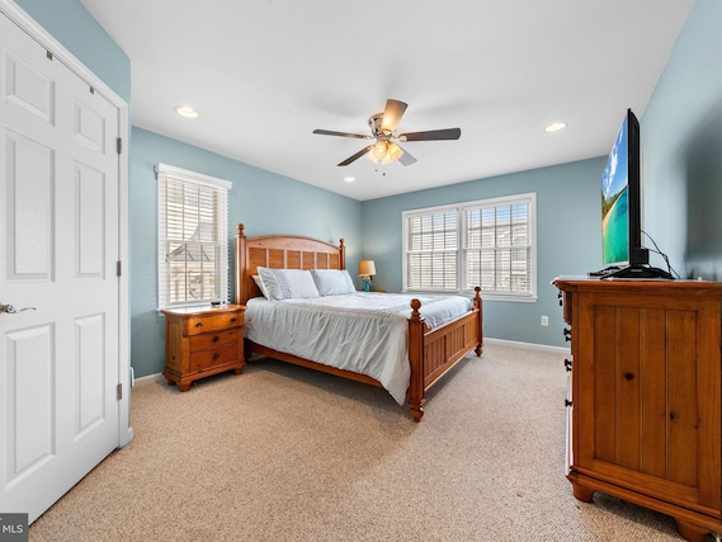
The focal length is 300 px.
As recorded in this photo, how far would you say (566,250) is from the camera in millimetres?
4068

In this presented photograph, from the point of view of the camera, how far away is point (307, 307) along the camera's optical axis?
302 cm

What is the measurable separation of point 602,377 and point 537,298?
3118 millimetres

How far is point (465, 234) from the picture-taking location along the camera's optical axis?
4.85 metres

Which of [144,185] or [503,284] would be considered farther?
[503,284]

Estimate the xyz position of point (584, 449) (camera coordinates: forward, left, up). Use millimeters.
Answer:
(1470, -1043, -841)

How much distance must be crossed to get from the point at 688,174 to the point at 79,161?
3.38 metres

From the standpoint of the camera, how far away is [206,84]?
2230 millimetres

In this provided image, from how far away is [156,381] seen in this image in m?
2.93

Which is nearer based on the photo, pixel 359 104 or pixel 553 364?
pixel 359 104

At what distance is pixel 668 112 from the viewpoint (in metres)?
2.16

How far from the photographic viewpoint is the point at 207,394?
2.67 m

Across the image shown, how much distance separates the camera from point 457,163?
13.0ft

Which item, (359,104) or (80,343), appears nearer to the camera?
(80,343)

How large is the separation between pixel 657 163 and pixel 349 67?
2430 millimetres

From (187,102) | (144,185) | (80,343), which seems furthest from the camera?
(144,185)

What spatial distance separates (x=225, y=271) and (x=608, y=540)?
3728mm

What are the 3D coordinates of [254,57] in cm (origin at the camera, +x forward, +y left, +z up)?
(196, 71, 141)

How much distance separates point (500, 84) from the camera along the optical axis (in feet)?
7.54

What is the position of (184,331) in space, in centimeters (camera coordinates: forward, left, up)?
(273, 166, -57)

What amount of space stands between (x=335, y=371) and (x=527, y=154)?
3.35 metres

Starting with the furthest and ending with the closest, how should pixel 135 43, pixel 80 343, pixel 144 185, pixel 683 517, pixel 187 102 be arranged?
pixel 144 185
pixel 187 102
pixel 135 43
pixel 80 343
pixel 683 517

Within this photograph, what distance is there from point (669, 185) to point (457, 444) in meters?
2.27
